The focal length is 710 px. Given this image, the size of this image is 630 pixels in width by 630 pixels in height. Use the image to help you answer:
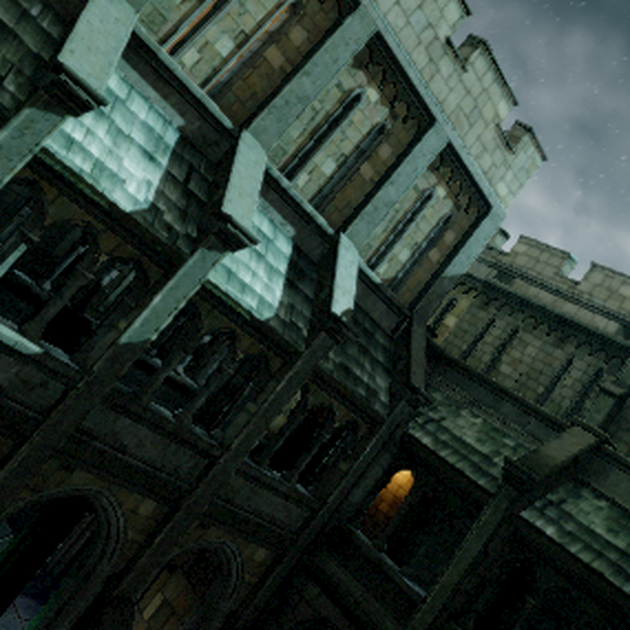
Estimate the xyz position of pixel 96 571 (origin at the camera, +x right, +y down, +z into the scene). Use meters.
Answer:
(-3.64, 4.45, 13.74)

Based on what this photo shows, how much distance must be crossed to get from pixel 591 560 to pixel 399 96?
1000cm

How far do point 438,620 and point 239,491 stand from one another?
455 centimetres

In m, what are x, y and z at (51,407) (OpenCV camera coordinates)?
(-3.83, 1.37, 11.89)

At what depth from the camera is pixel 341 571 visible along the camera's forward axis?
51.0 feet

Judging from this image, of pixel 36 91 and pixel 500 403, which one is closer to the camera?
pixel 36 91

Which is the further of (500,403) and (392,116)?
(500,403)

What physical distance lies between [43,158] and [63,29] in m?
2.08

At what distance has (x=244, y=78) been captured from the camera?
12.9 metres

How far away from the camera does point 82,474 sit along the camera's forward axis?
12.7 m

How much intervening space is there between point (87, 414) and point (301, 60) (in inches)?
282

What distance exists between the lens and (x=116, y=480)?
1301 cm

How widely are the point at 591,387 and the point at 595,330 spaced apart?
167cm

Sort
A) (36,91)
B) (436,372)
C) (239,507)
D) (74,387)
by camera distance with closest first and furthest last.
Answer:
(36,91), (74,387), (239,507), (436,372)

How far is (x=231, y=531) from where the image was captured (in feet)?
49.1

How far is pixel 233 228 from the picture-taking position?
1178 centimetres

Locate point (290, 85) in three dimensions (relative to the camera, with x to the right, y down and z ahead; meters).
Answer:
(-0.37, -4.26, 13.16)

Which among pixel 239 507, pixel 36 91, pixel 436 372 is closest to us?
pixel 36 91

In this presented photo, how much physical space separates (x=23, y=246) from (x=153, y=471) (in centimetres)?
457

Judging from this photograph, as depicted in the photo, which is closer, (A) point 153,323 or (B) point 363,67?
(A) point 153,323

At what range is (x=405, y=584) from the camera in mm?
14343

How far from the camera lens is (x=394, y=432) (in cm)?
1625

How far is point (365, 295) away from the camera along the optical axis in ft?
53.7
